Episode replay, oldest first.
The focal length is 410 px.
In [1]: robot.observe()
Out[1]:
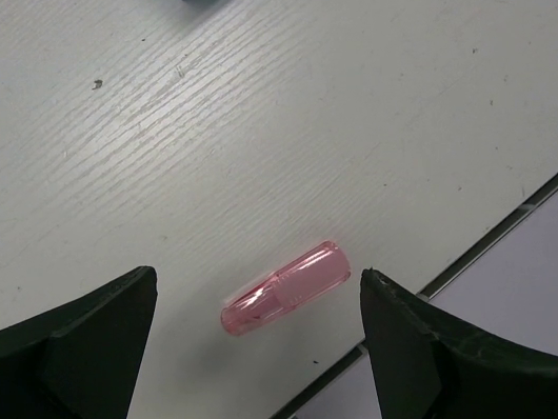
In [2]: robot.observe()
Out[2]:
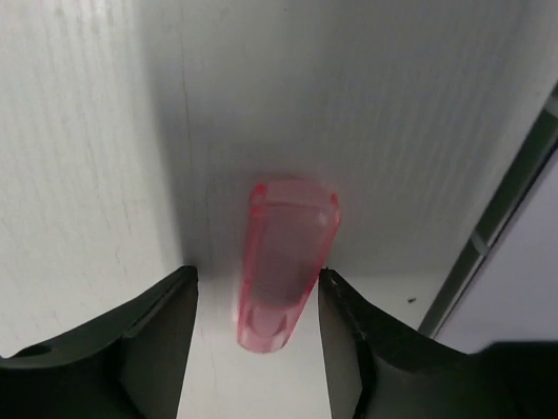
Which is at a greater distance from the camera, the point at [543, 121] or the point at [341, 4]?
The point at [543, 121].
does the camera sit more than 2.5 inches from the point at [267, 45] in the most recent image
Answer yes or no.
Yes.
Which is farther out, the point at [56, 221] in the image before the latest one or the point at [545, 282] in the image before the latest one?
The point at [545, 282] in the image before the latest one.
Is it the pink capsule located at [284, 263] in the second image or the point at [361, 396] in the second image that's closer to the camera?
The point at [361, 396] in the second image.
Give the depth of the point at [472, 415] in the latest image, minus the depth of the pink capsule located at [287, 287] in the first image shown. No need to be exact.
-8 inches.
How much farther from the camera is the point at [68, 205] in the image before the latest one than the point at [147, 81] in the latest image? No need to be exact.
5 inches.
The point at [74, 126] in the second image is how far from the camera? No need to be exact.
4 inches.
